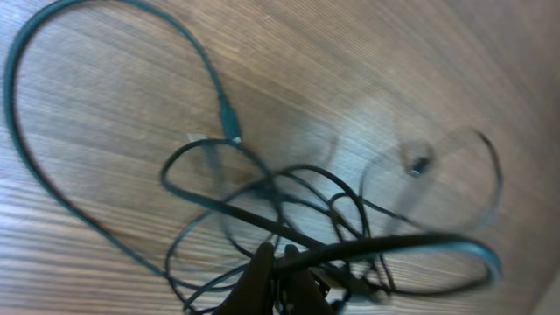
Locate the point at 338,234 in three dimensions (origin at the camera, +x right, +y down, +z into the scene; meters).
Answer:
(0.063, 0.084, 0.311)

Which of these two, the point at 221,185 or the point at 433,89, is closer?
the point at 221,185

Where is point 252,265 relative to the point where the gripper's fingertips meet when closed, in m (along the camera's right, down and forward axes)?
(-0.007, -0.005, -0.020)

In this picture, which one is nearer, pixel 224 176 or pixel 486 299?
pixel 224 176

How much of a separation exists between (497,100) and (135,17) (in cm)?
40.7

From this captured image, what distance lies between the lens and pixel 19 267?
0.19 metres

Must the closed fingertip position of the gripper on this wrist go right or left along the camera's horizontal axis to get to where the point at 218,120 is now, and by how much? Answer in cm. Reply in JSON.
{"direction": "left", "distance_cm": 4.6}

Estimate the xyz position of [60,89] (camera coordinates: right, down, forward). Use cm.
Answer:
(-13.2, -4.1, 16.9)

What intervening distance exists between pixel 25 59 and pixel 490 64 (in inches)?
16.79

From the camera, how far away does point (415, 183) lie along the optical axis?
33.9 cm

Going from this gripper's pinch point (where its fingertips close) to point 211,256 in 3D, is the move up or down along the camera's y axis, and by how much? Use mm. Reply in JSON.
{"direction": "down", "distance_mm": 54}

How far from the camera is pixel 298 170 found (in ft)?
0.86

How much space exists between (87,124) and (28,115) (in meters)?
0.03

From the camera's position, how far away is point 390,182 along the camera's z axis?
1.048 ft

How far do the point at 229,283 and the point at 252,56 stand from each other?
20.7 centimetres

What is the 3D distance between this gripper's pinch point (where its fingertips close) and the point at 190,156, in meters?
0.14

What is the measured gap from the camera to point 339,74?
9.72 inches

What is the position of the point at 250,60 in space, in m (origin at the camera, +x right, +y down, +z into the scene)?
(-0.022, -0.073, 0.211)

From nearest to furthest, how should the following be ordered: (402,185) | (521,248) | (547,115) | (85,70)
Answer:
(85,70) < (402,185) < (547,115) < (521,248)

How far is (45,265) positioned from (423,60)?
363 millimetres

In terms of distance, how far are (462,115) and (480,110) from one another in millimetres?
34

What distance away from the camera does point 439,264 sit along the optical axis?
426mm

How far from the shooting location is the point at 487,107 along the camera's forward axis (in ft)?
1.15

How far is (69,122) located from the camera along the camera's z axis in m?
0.18

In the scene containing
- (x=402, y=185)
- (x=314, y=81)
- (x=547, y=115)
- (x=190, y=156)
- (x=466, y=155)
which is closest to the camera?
(x=190, y=156)

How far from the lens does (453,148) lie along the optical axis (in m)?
0.35

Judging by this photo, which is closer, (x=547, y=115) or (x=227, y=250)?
(x=227, y=250)
